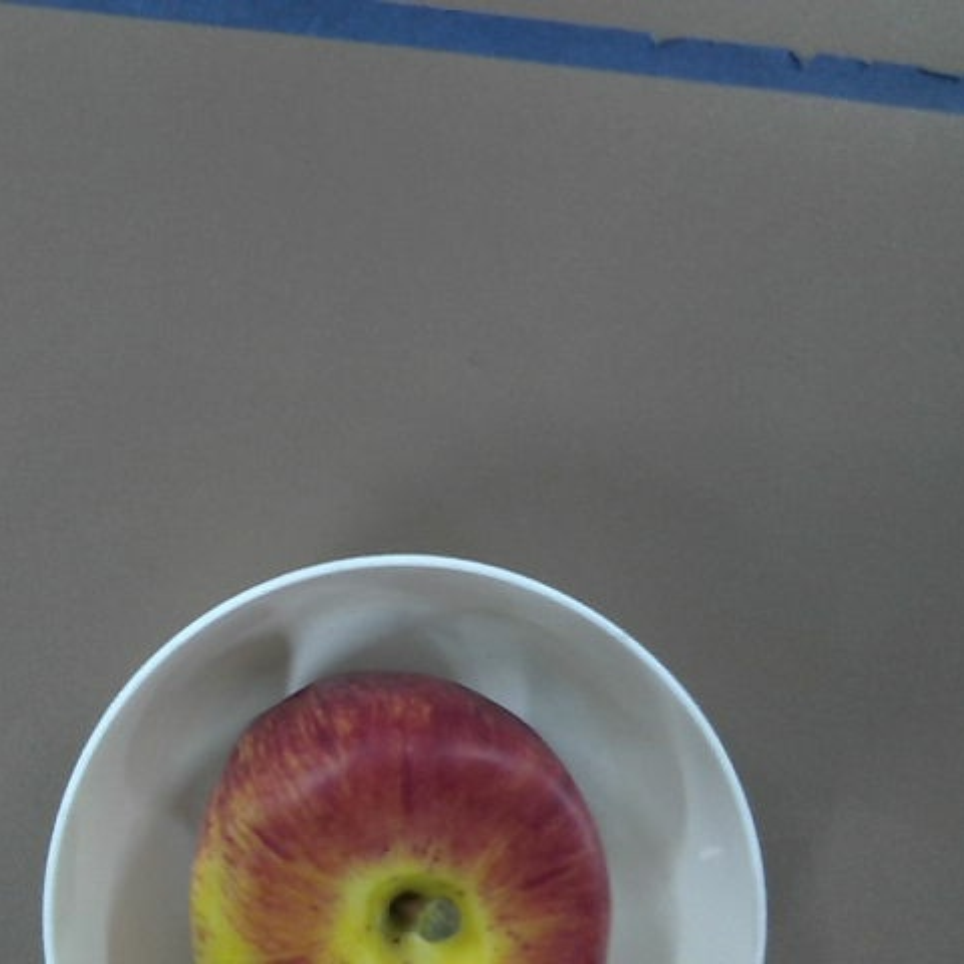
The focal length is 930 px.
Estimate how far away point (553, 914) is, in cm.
15.7
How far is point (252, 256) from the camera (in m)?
0.204
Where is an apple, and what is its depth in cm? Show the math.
Pixel: (396, 822)
Edges: (205, 818), (591, 818)
Size in pixels = 591 - 205 = 386 px
Actual size ≈ 6.7 cm
Distance from the camera = focal length * actual size / size in pixels = 930 * 6.7 / 386 = 16.1 cm
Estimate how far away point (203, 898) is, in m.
0.162
